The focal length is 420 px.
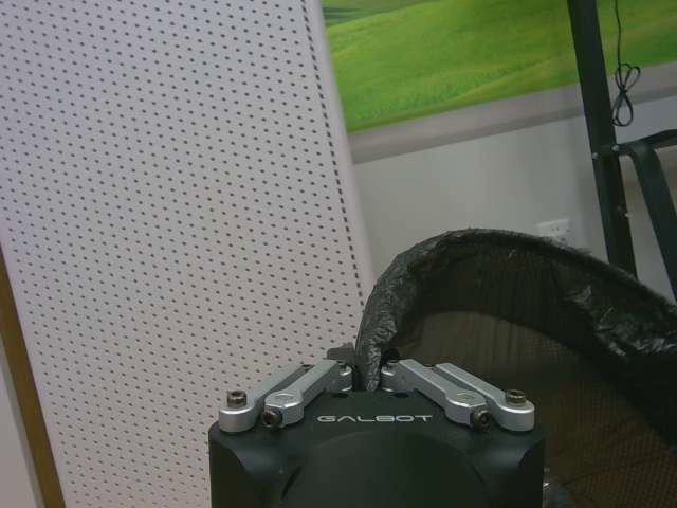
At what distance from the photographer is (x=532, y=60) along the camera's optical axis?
3.499ft

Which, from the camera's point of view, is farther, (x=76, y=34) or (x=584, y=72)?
(x=584, y=72)

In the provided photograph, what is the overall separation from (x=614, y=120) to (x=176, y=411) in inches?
42.13

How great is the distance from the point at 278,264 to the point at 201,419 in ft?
0.866

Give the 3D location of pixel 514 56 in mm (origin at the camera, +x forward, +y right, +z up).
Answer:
(1068, 454, 527)

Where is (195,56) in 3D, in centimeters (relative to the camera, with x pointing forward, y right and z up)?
(58.9, -20.5, 29.0)

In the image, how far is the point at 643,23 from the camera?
1048 millimetres

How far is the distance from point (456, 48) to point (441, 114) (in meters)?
0.174

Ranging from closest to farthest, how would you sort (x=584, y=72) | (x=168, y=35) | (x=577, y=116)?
1. (x=168, y=35)
2. (x=584, y=72)
3. (x=577, y=116)

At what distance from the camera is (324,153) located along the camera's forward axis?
59.4 cm

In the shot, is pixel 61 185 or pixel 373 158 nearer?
pixel 61 185

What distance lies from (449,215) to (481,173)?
0.139 metres

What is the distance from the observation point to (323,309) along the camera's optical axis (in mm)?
610

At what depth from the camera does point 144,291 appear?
615 mm

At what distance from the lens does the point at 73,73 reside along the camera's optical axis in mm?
596

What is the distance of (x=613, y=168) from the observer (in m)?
0.935

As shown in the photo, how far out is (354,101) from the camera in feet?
3.597
